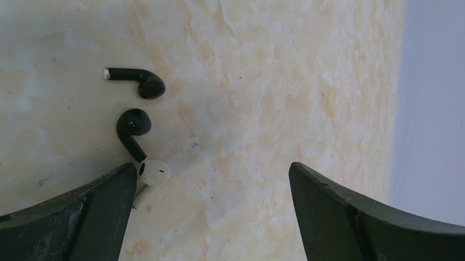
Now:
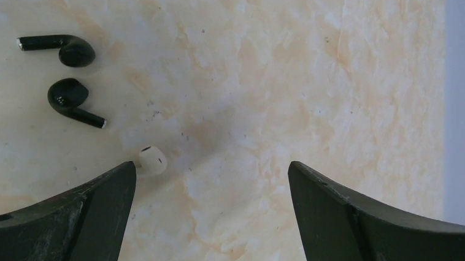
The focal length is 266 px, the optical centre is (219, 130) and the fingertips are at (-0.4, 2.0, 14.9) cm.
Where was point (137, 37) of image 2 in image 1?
[193, 77]
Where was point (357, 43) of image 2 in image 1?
[341, 98]
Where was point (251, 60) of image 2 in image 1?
[270, 105]
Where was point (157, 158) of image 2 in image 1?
[189, 187]
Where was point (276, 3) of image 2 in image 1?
[293, 60]
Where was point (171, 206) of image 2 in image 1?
[191, 231]
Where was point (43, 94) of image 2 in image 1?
[113, 119]
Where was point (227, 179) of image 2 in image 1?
[237, 208]
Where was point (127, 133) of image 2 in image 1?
[170, 161]
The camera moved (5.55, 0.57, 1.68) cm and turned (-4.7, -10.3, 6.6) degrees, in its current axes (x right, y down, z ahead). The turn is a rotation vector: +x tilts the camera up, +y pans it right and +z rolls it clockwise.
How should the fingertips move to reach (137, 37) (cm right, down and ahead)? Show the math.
Match in image 1: (193, 77)
Lens distortion: small
With the camera's turn undone = (193, 77) rotated by (4.7, 10.3, -6.6) degrees = (234, 55)
Shift in x = 234 - 137 = 97 px
Pixels from centre = 234 - 219 = 15 px
Depth = (focal length × move right - pixels from centre × move ahead) / shift = (266 × 5.55 - 15 × 1.68) / 97 = (1476.3 - 25.2) / 97 = 1451.1 / 97 = 15.0 cm
Right of the camera = (x - centre x) × depth / focal length = (137 - 219) × 15.0 / 266 = -4.6 cm
Down from the camera = (y - centre y) × depth / focal length = (37 - 130) × 15.0 / 266 = -5.2 cm
From the fingertips = (right, down, depth) - fingertips = (-4.6, -5.2, 15.0) - (-0.4, 2.0, 14.9) = (-4.2, -7.2, 0.1) cm
If I closed now, would that point be between the fingertips? no
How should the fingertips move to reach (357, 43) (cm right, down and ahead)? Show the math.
Match in image 1: (341, 98)
Lens distortion: small
With the camera's turn undone = (341, 98) rotated by (4.7, 10.3, -6.6) degrees = (401, 52)
Shift in x = 401 - 357 = 44 px
Pixels from centre = 401 - 219 = 182 px
Depth = (focal length × move right - pixels from centre × move ahead) / shift = (266 × 5.55 - 182 × 1.68) / 44 = (1476.3 - 305.76) / 44 = 1170.54 / 44 = 26.6 cm
Right of the camera ≈ 14.0 cm
Down from the camera ≈ -8.8 cm
From the fingertips = (right, down, depth) - fingertips = (14.0, -8.8, 26.6) - (-0.4, 2.0, 14.9) = (14.4, -10.8, 11.7) cm
If I closed now, would that point be between the fingertips? no
